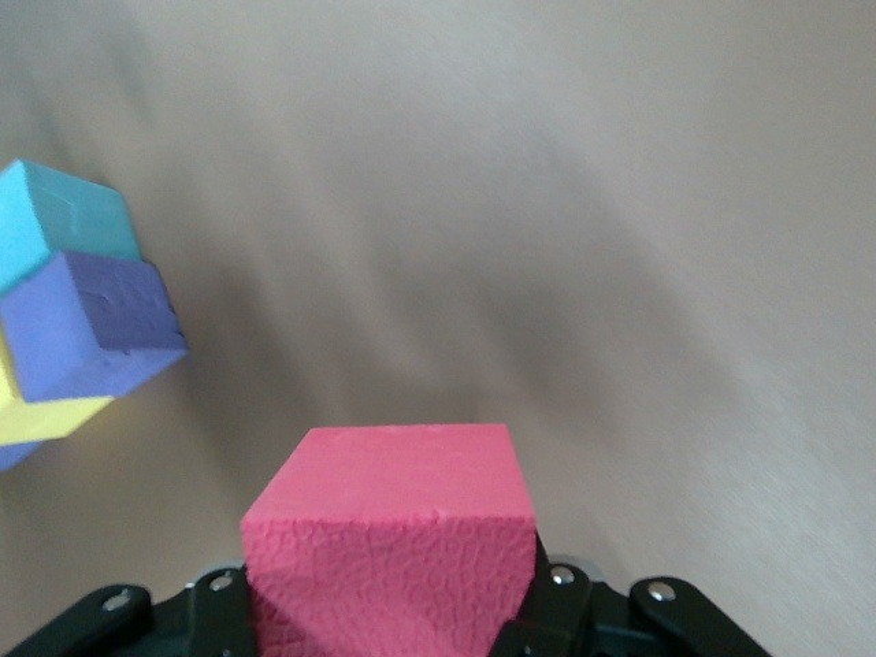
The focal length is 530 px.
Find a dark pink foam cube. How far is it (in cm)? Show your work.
Position in the image: (390, 534)
Endpoints: (244, 540), (535, 540)
Apparent span = 535 - 244 = 291 px
Actual span ≈ 6.0 cm
Depth = focal length * actual span / apparent span = 530 * 6.0 / 291 = 10.9 cm
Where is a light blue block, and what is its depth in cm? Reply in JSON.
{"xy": [52, 211], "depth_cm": 29.3}
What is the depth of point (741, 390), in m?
0.22
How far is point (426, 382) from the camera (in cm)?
26.3
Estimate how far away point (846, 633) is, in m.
0.20
